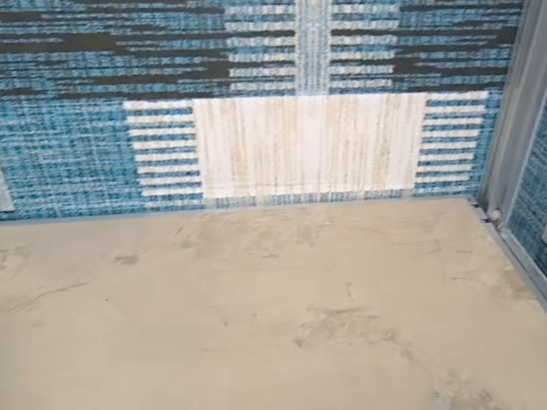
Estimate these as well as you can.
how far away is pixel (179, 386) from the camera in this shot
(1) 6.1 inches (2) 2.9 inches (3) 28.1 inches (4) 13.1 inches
4
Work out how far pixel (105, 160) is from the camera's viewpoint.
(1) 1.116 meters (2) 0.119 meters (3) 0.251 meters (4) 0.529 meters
4
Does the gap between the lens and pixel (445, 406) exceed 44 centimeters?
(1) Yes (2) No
2
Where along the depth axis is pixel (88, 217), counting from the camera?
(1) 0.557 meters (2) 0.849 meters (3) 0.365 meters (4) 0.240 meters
1
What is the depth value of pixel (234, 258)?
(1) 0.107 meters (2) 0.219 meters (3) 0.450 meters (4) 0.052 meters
3
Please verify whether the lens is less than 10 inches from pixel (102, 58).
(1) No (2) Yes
1
